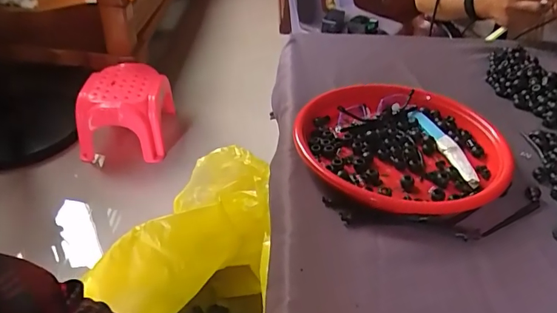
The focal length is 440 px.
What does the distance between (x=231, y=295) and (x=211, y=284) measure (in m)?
0.040

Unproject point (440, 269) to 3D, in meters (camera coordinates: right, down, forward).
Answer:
(0.153, 0.106, 0.411)

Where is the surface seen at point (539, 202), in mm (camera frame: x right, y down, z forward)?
(298, 52, 498)

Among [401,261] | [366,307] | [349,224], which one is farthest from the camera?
[349,224]

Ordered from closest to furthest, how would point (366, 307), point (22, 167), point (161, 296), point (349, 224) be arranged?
point (366, 307) < point (349, 224) < point (161, 296) < point (22, 167)

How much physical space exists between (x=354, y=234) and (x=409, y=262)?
0.060 metres

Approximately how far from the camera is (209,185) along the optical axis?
0.693m

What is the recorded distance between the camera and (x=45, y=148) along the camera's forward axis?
126.9 centimetres

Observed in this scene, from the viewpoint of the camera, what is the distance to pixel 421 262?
415mm

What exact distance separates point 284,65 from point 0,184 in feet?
3.241

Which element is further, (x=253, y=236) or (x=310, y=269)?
(x=253, y=236)

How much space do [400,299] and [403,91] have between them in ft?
1.126

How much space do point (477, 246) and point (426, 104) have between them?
9.89 inches

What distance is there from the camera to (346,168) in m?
0.522

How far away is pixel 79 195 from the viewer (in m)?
1.403

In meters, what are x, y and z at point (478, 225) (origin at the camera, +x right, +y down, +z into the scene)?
(0.215, 0.074, 0.467)

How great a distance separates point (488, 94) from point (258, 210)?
17.26 inches

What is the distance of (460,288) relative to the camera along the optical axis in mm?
393

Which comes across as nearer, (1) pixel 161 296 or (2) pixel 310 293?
(2) pixel 310 293

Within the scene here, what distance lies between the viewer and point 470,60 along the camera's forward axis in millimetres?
870

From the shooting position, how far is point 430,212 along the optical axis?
456 millimetres

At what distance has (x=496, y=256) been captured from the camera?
43.0 cm
